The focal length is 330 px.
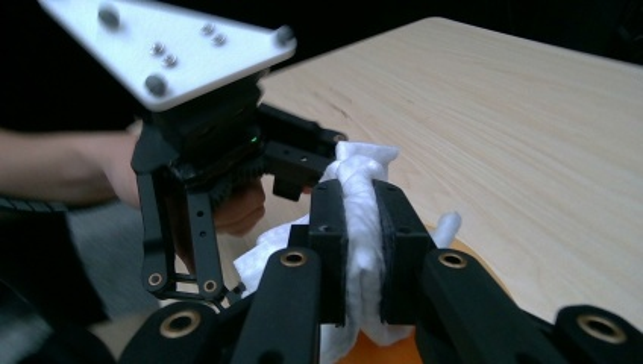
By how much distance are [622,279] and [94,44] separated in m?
0.325

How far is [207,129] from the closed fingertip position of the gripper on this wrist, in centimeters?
7.3

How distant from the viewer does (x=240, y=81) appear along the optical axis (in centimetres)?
14.5

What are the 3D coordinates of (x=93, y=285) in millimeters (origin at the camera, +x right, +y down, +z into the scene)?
(-292, 133, 419)

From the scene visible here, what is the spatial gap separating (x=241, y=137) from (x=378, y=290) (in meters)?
0.118

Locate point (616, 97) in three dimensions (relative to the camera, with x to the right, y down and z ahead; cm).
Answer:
(33.7, -9.6, 37.4)

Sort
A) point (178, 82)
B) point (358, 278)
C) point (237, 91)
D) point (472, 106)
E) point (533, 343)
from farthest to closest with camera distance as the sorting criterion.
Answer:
point (472, 106), point (237, 91), point (178, 82), point (358, 278), point (533, 343)

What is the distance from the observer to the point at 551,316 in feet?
0.690

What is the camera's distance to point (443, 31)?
0.598m

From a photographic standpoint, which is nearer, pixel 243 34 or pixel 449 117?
pixel 243 34

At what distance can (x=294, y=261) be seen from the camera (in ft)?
0.222

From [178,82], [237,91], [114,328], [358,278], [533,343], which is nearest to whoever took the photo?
[533,343]

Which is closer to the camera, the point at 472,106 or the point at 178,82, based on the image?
the point at 178,82

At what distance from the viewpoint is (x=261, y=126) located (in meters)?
0.183

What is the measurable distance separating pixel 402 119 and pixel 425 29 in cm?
31.2

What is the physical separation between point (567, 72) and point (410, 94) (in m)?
0.206

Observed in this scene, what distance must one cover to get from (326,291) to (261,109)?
13.0 centimetres

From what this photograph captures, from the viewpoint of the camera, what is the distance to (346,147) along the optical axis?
0.144 metres

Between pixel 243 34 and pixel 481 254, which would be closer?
pixel 243 34

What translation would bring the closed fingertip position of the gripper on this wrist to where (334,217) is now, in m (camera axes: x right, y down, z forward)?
(-0.006, 0.002, -0.033)

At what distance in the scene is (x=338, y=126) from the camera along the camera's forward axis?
0.410m

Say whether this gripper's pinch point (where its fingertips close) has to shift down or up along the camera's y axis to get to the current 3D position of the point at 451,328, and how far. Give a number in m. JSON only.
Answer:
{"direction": "down", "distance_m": 0.018}

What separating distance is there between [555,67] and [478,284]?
1.674 feet

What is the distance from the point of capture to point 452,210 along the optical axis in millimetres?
287

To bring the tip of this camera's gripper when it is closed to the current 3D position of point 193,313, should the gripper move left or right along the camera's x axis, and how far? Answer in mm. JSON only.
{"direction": "left", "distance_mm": 31}

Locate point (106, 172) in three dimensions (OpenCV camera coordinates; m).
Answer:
(-0.140, -0.006, 0.214)

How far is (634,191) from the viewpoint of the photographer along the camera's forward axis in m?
0.273
